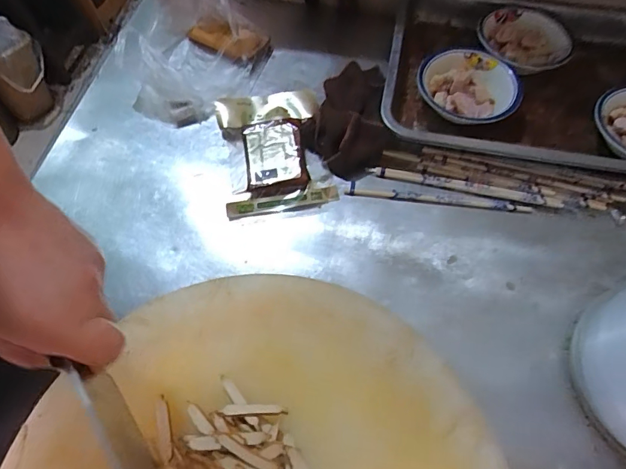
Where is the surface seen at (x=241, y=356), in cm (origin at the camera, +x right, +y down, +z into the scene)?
(-6.4, 10.9, 38.3)

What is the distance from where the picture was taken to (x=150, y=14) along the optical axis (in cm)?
63.1

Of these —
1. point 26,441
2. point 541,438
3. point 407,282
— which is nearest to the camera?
point 26,441

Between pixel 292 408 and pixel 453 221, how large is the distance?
0.280 meters

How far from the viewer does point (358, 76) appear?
590 millimetres

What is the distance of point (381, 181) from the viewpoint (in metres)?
0.531

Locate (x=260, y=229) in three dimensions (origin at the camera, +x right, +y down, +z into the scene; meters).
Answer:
(-0.061, -0.006, 0.506)

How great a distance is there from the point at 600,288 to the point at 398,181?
9.77 inches

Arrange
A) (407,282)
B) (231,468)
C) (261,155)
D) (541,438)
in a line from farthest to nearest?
(261,155), (407,282), (541,438), (231,468)

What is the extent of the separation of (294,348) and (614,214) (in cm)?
40.8

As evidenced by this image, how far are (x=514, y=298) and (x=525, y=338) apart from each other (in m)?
0.042

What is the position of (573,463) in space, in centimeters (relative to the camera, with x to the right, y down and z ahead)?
(23.4, 20.5, 38.6)

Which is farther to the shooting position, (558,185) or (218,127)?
(218,127)

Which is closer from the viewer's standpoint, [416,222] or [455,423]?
[455,423]

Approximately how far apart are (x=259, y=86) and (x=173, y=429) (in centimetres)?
45.2

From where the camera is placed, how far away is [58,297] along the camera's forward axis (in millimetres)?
246

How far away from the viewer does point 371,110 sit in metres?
0.526

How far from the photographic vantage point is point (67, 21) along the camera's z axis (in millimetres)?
1655

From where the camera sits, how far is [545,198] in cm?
51.1

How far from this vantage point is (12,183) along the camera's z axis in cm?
25.7

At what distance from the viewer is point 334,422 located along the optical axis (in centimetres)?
36.1

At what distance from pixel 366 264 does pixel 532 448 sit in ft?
0.764
